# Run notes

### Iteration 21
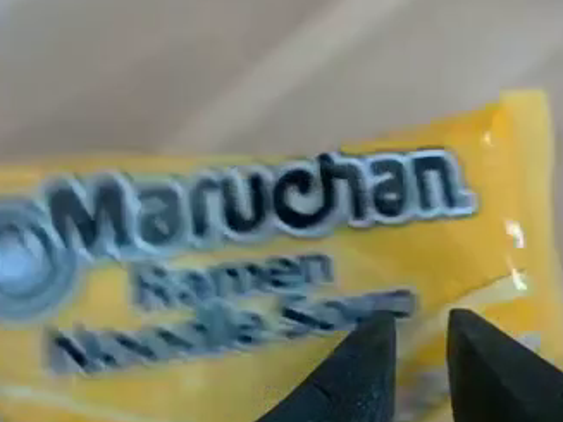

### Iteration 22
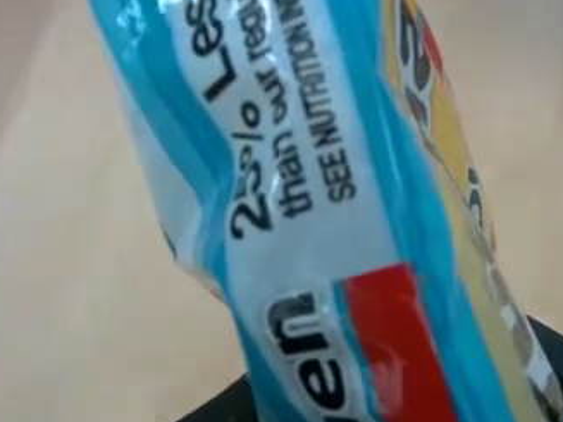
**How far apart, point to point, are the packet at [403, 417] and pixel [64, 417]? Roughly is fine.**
0.21m

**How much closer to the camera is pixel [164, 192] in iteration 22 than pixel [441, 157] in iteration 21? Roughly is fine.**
0.05m

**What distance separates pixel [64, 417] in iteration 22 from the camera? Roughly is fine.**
0.23m

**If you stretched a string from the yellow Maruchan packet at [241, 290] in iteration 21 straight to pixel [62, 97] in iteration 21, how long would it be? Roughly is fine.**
0.07m

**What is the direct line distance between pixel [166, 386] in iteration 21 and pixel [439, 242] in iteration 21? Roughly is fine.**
0.06m

